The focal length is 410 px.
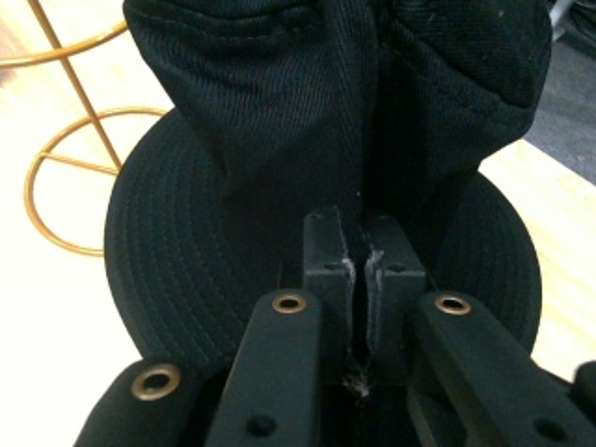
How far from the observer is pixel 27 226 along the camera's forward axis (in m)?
0.336

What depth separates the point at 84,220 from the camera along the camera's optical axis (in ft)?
1.120

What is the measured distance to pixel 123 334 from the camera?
29.8cm

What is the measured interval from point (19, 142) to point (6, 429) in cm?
24.8

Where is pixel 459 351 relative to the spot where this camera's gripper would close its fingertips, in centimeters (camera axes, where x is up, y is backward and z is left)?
(-1.3, 5.2, -1.3)

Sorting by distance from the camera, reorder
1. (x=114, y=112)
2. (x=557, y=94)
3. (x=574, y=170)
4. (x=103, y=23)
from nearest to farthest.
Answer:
(x=114, y=112), (x=103, y=23), (x=574, y=170), (x=557, y=94)

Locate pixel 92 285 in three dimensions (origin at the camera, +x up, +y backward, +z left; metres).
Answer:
(-0.048, -0.314, 0.158)

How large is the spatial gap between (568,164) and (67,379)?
134.2cm

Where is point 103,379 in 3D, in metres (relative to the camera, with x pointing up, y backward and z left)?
(-0.108, -0.282, 0.135)

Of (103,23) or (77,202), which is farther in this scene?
(103,23)

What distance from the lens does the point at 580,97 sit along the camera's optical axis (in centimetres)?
132.9

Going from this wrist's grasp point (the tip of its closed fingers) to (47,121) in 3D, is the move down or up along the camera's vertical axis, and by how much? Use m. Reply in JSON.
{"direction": "up", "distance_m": 0.104}

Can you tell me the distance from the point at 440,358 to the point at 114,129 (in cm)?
40.0

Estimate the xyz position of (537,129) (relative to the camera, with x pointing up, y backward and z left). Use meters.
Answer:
(0.293, -1.237, -0.746)

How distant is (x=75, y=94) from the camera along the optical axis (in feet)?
1.351

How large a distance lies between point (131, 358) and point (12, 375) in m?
0.079

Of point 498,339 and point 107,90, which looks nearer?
point 498,339

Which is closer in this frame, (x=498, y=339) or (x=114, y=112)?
(x=498, y=339)

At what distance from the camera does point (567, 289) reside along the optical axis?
0.331m

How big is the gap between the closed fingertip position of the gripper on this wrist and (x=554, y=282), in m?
0.305

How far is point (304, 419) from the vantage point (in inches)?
1.89

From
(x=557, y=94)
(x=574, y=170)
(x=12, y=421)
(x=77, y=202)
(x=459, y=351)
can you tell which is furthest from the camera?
(x=557, y=94)

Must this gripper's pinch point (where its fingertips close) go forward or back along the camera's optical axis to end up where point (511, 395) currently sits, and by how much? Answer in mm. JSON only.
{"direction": "back", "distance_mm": 61}

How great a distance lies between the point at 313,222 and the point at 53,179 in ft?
1.126

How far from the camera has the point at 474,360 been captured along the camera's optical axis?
58 millimetres

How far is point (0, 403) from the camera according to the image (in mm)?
272
